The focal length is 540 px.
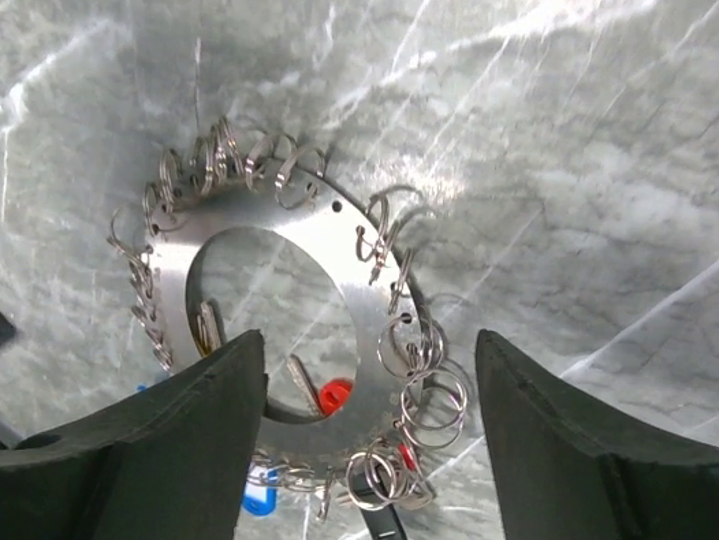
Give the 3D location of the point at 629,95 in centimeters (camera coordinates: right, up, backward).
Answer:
(6.8, 4.4, -13.1)

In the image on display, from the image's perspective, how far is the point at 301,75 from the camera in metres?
0.178

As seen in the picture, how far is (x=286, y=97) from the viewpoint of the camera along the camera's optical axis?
18.3 cm

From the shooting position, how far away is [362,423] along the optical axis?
0.216 meters

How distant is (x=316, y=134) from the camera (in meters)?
0.182

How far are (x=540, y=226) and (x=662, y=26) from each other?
5.8 cm

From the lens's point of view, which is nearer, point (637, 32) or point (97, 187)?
point (637, 32)

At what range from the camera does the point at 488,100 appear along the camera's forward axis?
0.149 meters

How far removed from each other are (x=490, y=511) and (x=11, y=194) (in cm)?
28.6

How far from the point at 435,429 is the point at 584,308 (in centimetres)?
7.7

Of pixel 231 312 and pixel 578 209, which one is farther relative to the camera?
pixel 231 312

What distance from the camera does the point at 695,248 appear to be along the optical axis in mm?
135

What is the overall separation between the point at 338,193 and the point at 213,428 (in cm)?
9.8

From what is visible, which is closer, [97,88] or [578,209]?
[578,209]

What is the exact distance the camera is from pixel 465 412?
0.191m

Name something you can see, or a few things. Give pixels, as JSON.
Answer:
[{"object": "silver ring plate", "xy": [367, 286]}]

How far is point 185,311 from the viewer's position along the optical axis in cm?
24.3

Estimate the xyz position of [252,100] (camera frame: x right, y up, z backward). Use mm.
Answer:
(-37, 59, -191)
